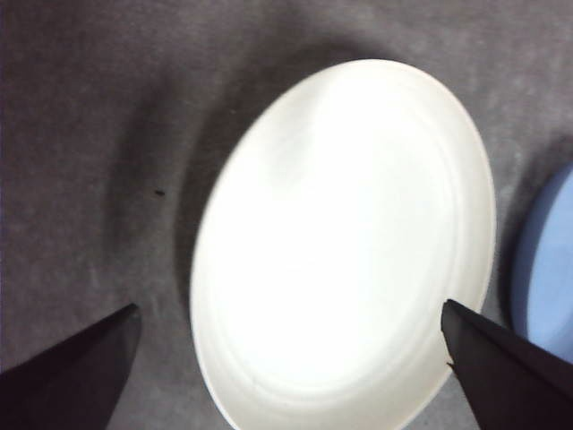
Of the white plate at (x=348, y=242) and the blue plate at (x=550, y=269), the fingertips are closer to the white plate.
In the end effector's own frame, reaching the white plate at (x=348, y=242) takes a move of 3.0 cm right, 2.4 cm down and 10.5 cm forward.
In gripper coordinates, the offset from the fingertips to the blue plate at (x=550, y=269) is 22.2 cm right, 9.7 cm down and 21.1 cm forward.
